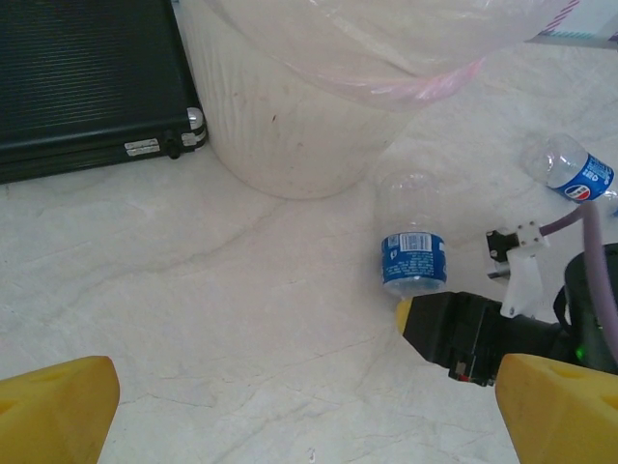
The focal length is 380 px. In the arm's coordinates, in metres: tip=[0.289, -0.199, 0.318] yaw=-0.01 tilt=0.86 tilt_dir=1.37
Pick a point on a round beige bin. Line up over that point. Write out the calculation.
Round beige bin: pixel (293, 139)
Going straight down, the gripper lands at: (238, 386)
Error right in the picture ≈ 0.025 m
Error up in the picture ≈ 0.186 m
Picture right, in the arm's axes = (cos(yaw), sin(yaw)) = (cos(-0.01), sin(-0.01)) = (1.000, -0.010)
Picture up, in the arm's axes = (-sin(yaw), cos(yaw)) = (0.010, 1.000)
Move = error right × picture right + error up × picture up = 0.025 × (1.000, -0.010) + 0.186 × (0.010, 1.000) = (0.027, 0.186) m
Target = tip + move = (0.289, -0.199) + (0.027, 0.186) = (0.316, -0.013) m
Distance to move = √(0.027² + 0.186²) = 0.188 m
Lined up already (within 0.02 m)? 0.188 ≥ 0.02, so no
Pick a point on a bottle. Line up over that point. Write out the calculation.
Bottle: pixel (407, 212)
Going straight down, the gripper lands at: (238, 386)
Error right in the picture ≈ 0.189 m
Error up in the picture ≈ 0.195 m
Picture right, in the arm's axes = (cos(yaw), sin(yaw)) = (cos(-0.01), sin(-0.01)) = (1.000, -0.010)
Picture up, in the arm's axes = (-sin(yaw), cos(yaw)) = (0.010, 1.000)
Move = error right × picture right + error up × picture up = 0.189 × (1.000, -0.010) + 0.195 × (0.010, 1.000) = (0.191, 0.193) m
Target = tip + move = (0.289, -0.199) + (0.191, 0.193) = (0.480, -0.006) m
Distance to move = √(0.191² + 0.193²) = 0.272 m
Lined up already (within 0.02 m)? 0.272 ≥ 0.02, so no
